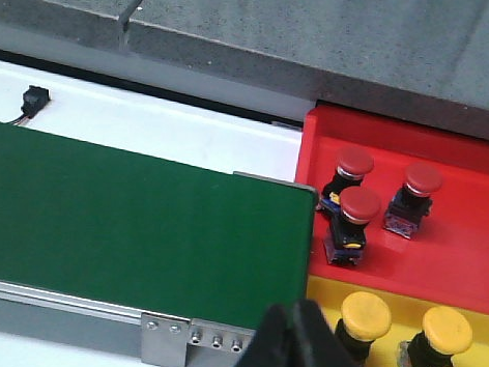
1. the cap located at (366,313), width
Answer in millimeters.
36
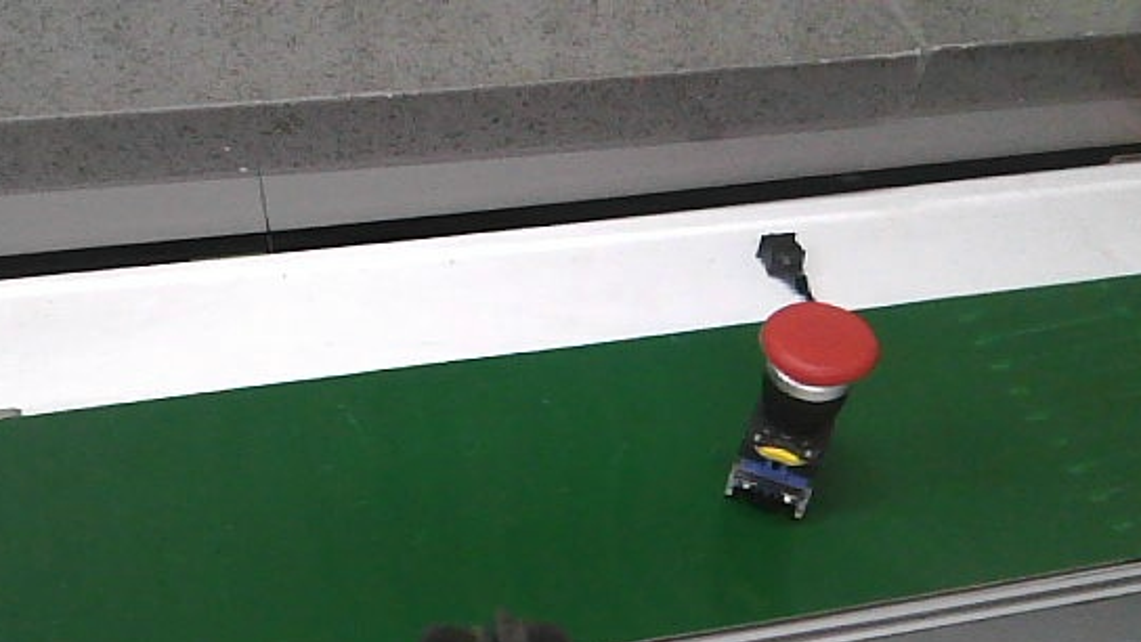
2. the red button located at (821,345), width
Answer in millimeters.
36
